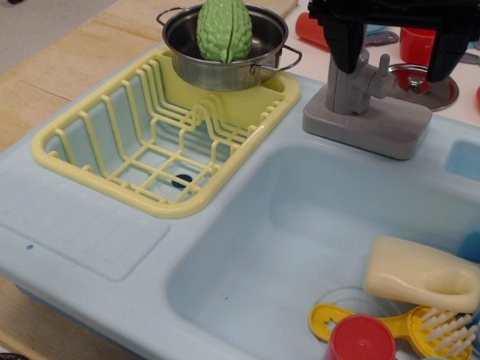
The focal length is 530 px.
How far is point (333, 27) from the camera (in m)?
0.30
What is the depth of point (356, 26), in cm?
31.8
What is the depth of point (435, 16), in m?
0.28
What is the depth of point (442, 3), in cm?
26.6
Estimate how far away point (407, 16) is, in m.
0.29
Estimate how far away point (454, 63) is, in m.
0.30
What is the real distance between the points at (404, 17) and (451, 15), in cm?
2.4
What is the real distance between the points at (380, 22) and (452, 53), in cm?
4.3
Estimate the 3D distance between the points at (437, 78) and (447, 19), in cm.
4.3
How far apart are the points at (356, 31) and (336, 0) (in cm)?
3.3
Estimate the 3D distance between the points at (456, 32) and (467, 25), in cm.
0.6
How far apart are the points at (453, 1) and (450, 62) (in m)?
0.04
